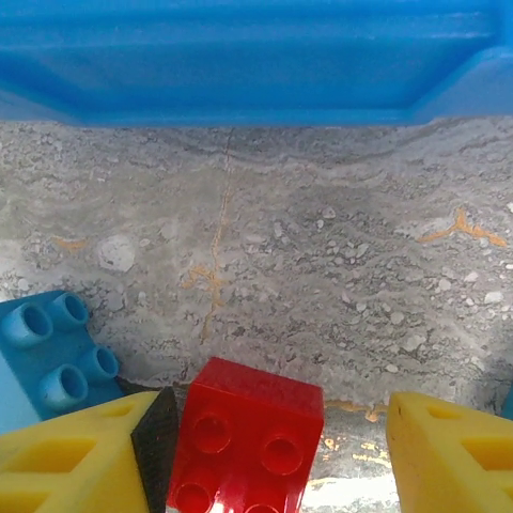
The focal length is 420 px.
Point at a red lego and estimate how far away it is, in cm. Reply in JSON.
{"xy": [246, 433], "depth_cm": 9.3}
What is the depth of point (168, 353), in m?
0.12
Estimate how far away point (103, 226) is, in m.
0.11
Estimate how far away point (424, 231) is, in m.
0.11
